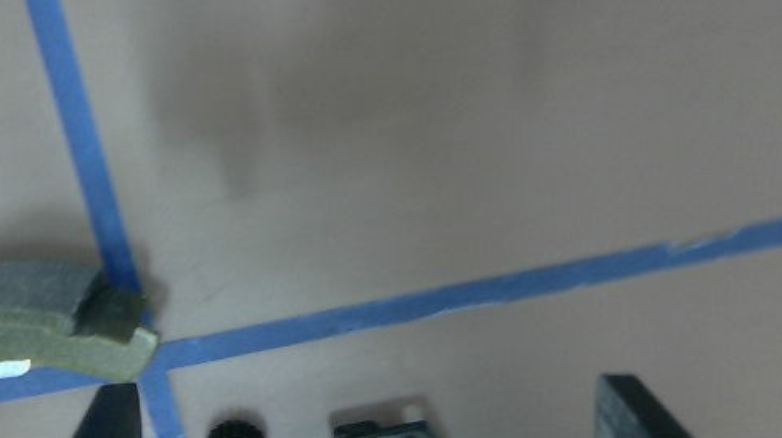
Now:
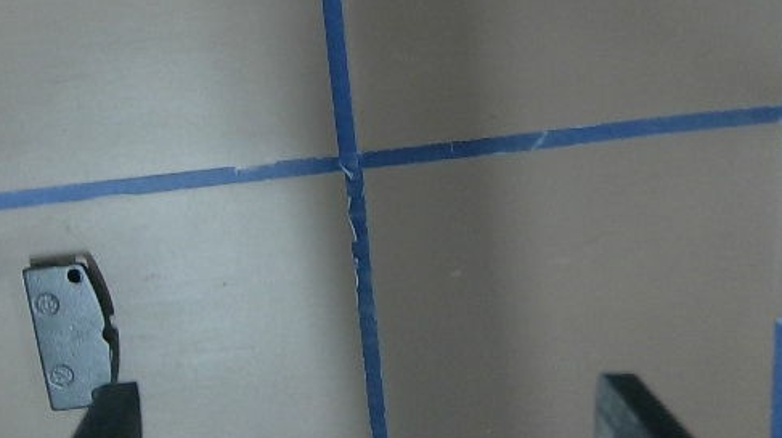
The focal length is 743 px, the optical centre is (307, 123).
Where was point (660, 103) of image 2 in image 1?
out of view
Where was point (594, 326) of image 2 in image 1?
out of view
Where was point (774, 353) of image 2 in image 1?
out of view
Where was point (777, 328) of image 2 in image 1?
out of view
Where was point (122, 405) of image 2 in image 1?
on the gripper
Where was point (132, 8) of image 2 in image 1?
out of view
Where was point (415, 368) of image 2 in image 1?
out of view
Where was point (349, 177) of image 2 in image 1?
out of view
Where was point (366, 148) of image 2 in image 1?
out of view
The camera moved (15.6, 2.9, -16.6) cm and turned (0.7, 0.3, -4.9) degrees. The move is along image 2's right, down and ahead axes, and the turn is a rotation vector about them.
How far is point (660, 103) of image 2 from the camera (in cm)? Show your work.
Match in image 1: out of view, so can't triangulate
Depth ≈ 41.3 cm
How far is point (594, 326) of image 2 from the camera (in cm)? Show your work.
Match in image 1: out of view, so can't triangulate
Depth ≈ 44.1 cm
